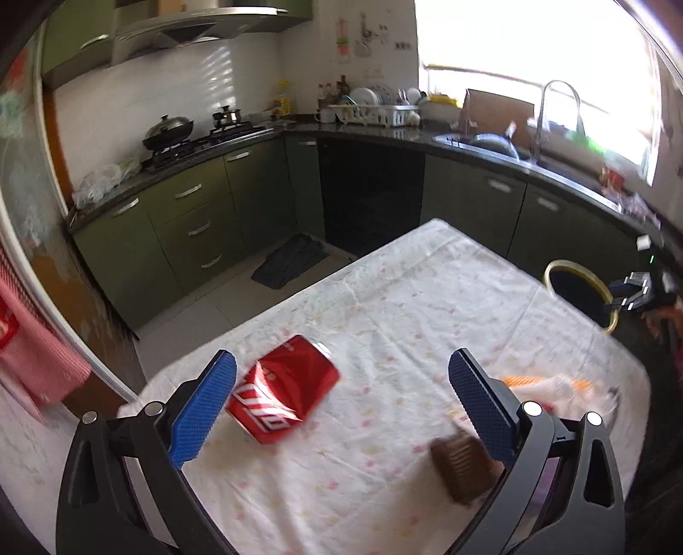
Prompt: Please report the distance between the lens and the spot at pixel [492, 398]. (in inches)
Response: around 2.8 inches

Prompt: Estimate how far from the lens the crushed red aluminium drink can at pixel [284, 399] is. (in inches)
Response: around 8.7 inches

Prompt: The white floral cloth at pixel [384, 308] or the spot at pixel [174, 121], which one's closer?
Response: the white floral cloth at pixel [384, 308]

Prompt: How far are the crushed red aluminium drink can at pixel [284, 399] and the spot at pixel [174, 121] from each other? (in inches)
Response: around 59.0 inches

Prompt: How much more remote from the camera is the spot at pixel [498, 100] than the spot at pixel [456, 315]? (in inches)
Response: around 22.6 inches

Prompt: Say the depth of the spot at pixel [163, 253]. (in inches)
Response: around 44.5 inches

